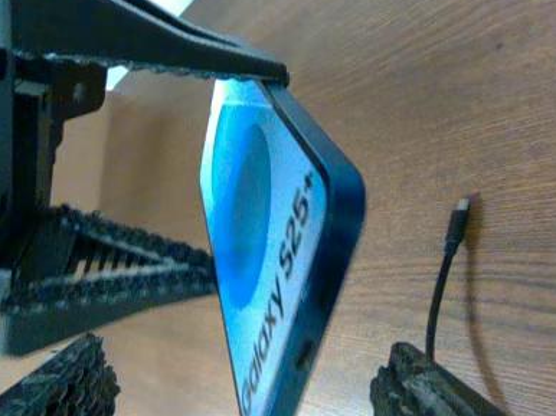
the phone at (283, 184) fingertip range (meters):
0.04
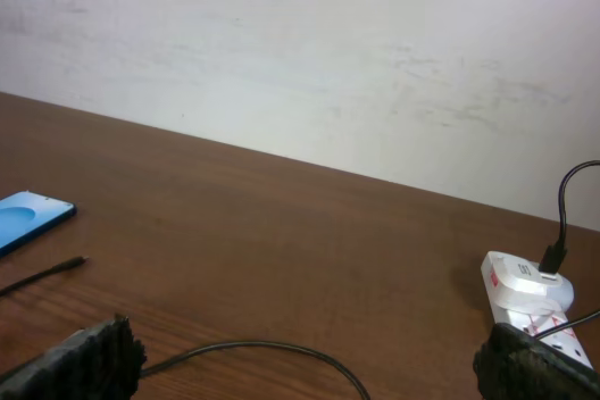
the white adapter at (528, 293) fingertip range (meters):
0.31
